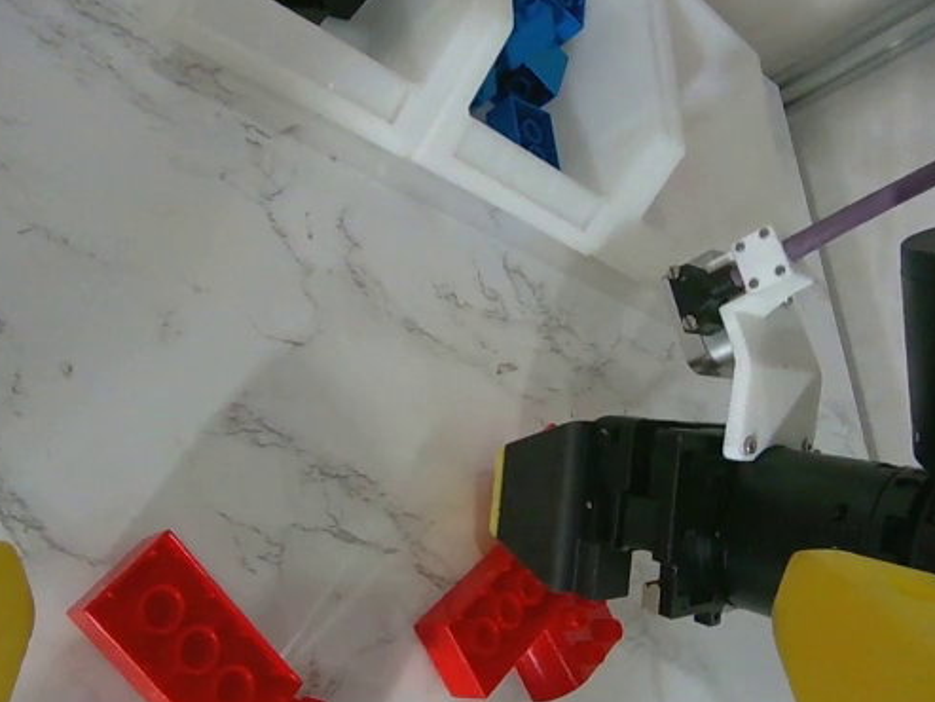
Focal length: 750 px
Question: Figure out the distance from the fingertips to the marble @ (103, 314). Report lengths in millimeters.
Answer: 184mm

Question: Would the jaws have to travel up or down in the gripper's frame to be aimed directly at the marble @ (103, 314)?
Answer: down

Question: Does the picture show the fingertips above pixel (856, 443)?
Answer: no

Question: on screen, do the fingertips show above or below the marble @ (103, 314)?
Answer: below

